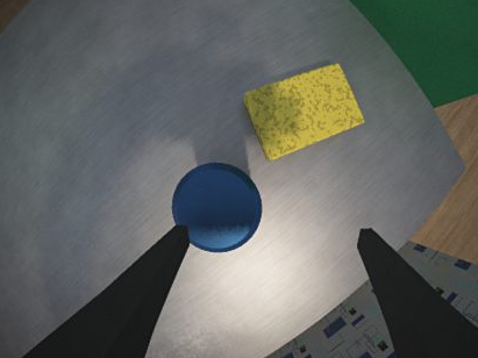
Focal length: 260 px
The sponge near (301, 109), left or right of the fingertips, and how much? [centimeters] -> Just about 2.7 cm right.
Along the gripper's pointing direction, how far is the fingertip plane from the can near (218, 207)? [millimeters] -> I'd say 28 mm.
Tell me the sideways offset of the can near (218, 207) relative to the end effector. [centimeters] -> That's 3.1 cm left.
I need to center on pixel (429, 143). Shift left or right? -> I'm going with right.
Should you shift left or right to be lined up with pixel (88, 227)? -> I'd say left.
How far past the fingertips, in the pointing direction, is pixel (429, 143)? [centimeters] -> That'd be 20.7 cm.
